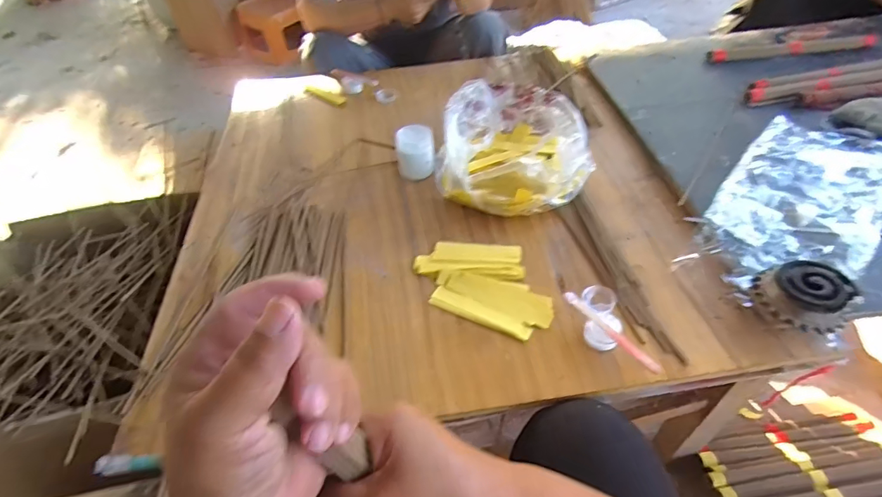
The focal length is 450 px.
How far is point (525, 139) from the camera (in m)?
0.624
